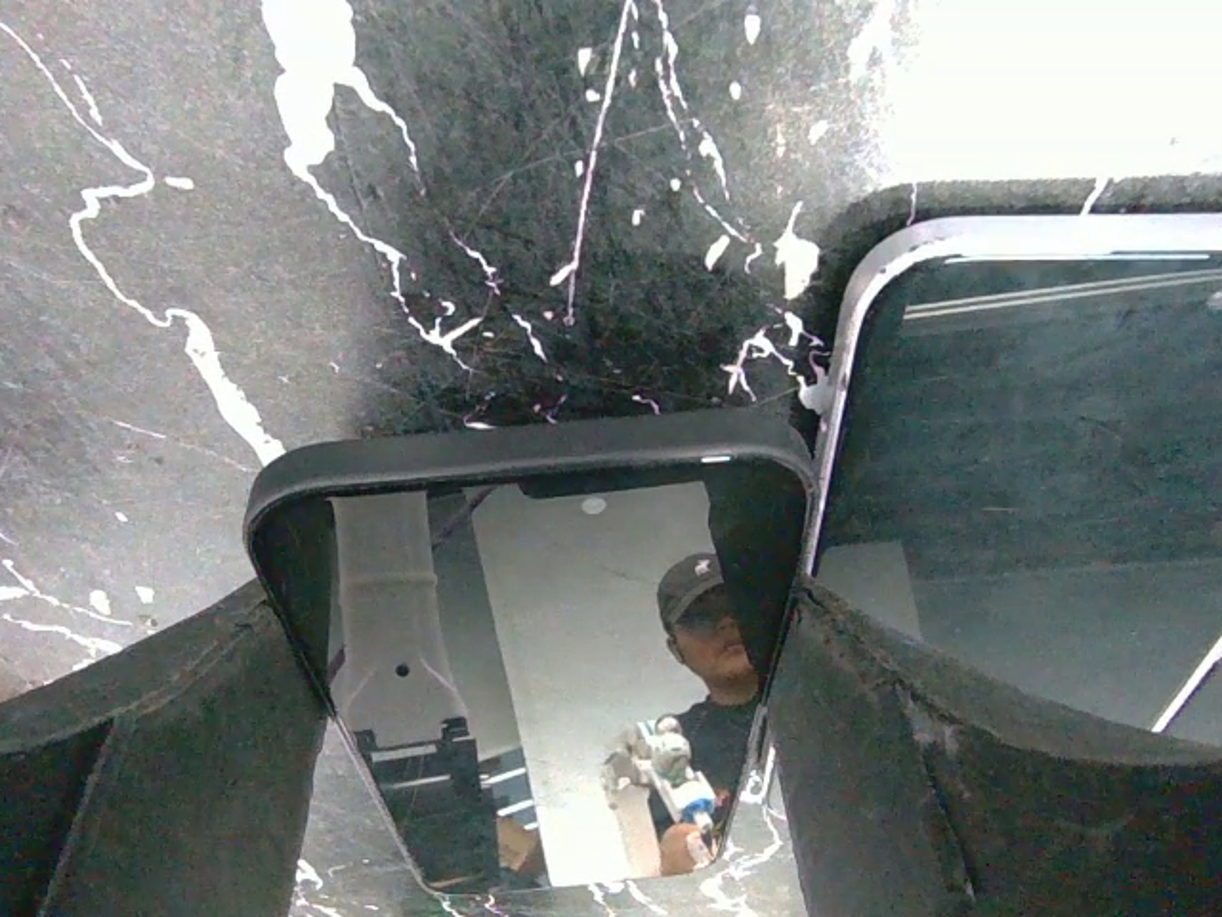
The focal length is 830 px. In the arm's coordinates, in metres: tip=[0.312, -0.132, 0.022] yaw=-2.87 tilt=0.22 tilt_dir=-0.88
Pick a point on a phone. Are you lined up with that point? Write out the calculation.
Phone: at (531, 574)
Going straight down, the gripper lands at: (548, 564)
Gap right in the image ≈ 0.001 m
Gap up in the image ≈ 0.026 m
Image right, in the arm's axes = (cos(yaw), sin(yaw)) = (cos(-2.87), sin(-2.87)) = (-0.963, -0.268)
Image up, in the arm's axes = (-sin(yaw), cos(yaw)) = (0.268, -0.963)
Move = gap right × image right + gap up × image up = 0.001 × (-0.963, -0.268) + 0.026 × (0.268, -0.963) = (0.006, -0.025) m
New position = tip + move = (0.312, -0.132) + (0.006, -0.025) = (0.318, -0.157) m
Distance to move = √(0.006² + (-0.025)²) = 0.026 m
Lined up (within 0.02 m)? 0.026 ≥ 0.02, so no
